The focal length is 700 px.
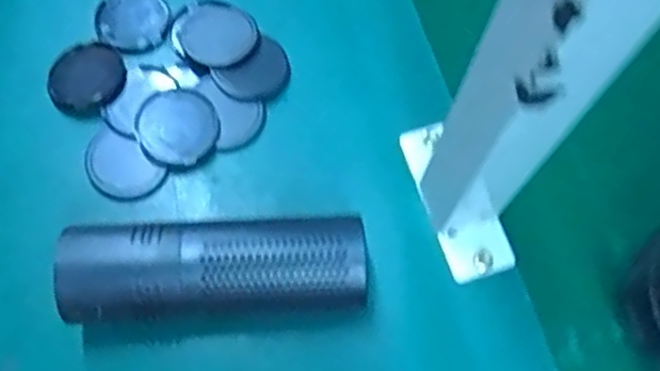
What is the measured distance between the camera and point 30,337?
16.01 inches

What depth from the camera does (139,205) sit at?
43.3cm

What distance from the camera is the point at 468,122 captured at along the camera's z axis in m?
0.730

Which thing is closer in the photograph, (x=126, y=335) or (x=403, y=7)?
(x=126, y=335)

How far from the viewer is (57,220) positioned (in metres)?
0.424

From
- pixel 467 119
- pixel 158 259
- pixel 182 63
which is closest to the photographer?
pixel 158 259

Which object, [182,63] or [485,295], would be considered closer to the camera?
[485,295]

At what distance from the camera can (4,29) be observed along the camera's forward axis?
474mm

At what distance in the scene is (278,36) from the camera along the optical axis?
47.4 centimetres

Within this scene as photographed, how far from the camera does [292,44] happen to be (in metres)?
0.475

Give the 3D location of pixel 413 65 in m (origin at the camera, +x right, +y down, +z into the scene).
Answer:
(0.056, -0.081, 0.471)

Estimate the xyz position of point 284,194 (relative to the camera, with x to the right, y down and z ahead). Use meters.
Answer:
(-0.029, 0.006, 0.441)

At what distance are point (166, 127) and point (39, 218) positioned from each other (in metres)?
0.094

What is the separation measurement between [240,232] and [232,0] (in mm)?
190

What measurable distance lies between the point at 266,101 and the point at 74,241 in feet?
0.497

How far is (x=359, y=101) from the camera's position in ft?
1.517

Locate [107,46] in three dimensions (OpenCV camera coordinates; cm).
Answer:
(-14.7, -9.2, 45.9)

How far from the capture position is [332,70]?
1.546 ft

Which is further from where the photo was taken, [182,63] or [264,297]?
[182,63]

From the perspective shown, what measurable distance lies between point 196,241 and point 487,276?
17.6 centimetres

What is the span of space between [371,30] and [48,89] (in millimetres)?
219

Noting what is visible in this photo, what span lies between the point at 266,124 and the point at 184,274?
0.127 m

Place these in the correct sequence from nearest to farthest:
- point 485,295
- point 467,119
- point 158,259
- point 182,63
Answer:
1. point 158,259
2. point 485,295
3. point 182,63
4. point 467,119
